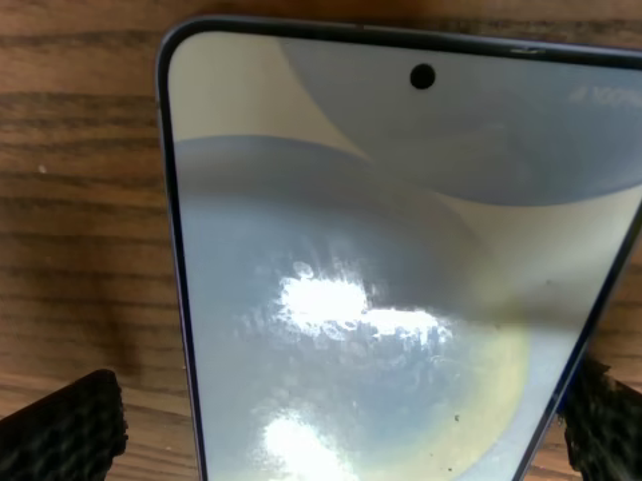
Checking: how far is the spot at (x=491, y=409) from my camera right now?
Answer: 9.1 cm.
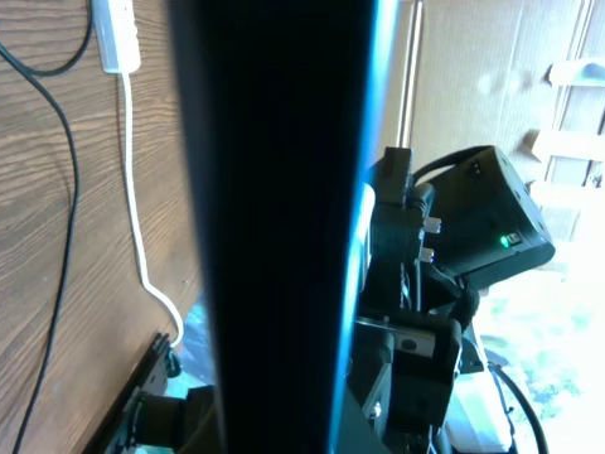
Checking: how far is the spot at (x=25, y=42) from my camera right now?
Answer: 34.5 cm.
